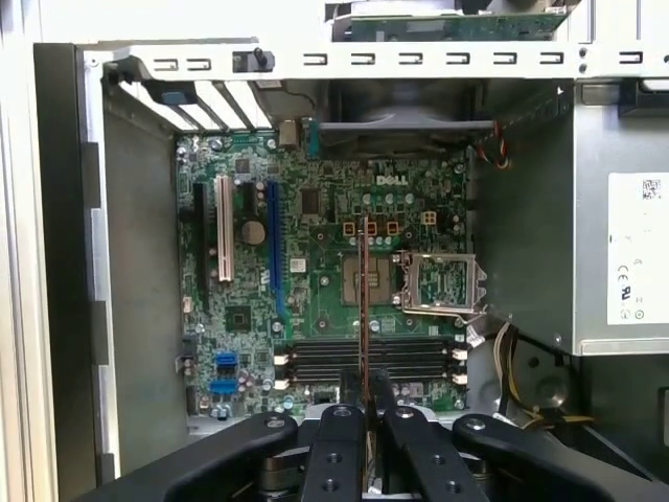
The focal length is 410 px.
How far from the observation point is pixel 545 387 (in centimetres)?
37.3

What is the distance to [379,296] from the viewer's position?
35.2cm

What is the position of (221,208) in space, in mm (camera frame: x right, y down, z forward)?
(-92, -38, 335)

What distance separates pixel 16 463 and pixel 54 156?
0.329 metres

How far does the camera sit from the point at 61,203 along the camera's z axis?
194mm

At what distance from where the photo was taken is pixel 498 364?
14.36 inches

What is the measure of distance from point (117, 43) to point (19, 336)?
0.967ft

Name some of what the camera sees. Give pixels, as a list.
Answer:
- ram [363, 303]

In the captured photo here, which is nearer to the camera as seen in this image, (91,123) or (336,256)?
(91,123)

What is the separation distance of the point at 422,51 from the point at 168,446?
0.329 meters

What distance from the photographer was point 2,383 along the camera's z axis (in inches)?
14.29

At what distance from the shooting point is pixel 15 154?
0.355 metres

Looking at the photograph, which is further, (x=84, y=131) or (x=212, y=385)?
(x=212, y=385)

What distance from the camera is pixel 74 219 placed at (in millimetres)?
195

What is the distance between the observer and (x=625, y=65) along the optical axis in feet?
0.628

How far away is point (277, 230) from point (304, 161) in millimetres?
63

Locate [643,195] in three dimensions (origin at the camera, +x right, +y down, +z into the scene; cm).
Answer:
(15.9, -3.1, 21.0)

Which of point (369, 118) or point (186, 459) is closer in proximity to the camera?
point (186, 459)
